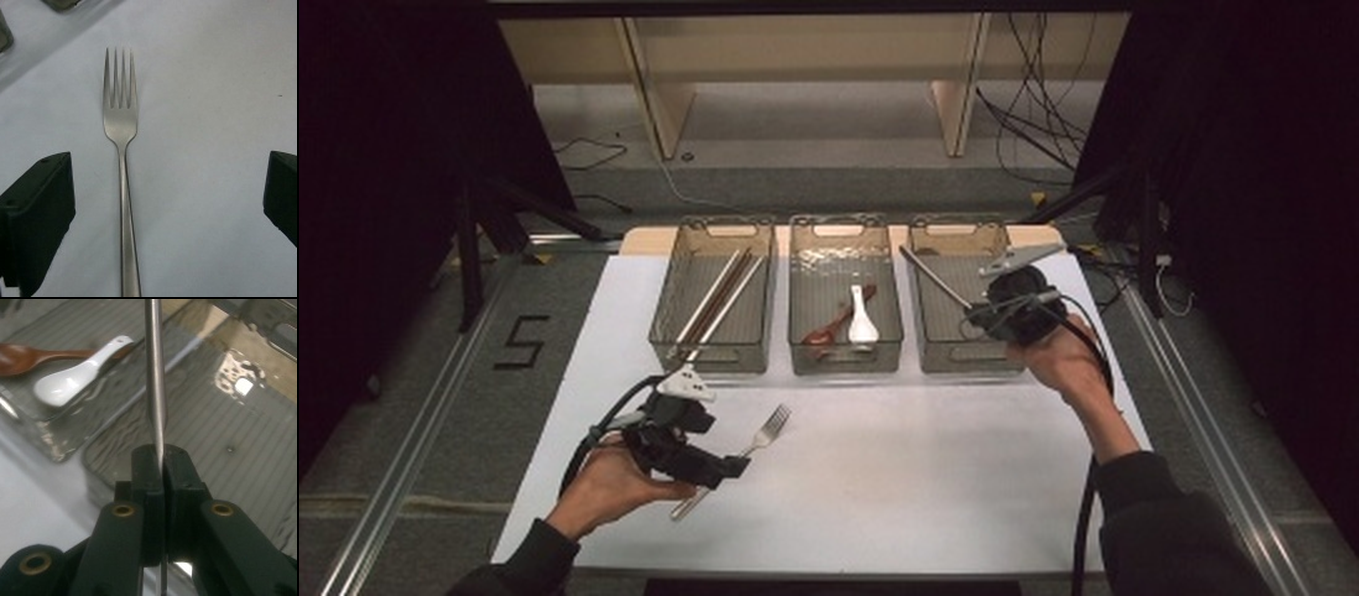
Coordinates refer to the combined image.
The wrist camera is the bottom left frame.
**In this picture, how far from the camera is the surface at (x=262, y=401)? (in centimeters) Format: JSON**
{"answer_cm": 30.7}

**ok so the surface at (x=130, y=508) and the surface at (x=39, y=524), which one is further away from the camera in this shot
Format: JSON**
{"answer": "surface at (x=39, y=524)"}

**In the actual world, the surface at (x=39, y=524) is how far from the surface at (x=230, y=324)? (in centimeters) Format: JSON**
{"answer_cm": 25.6}

**Which sits further from the lens, the surface at (x=230, y=324) or the surface at (x=202, y=549)? Format: JSON**
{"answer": "surface at (x=230, y=324)"}

**From this vantage point, how far off is the surface at (x=32, y=481)? (in centimeters) Format: JSON**
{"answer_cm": 22.4}

**7 cm — is the surface at (x=98, y=477) closer than that to the camera? Format: JSON**
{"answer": false}

**Based on this photo, what's the distance between the surface at (x=262, y=401) and the surface at (x=32, y=481)? (in centimeters) Format: JSON**
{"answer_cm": 25.4}

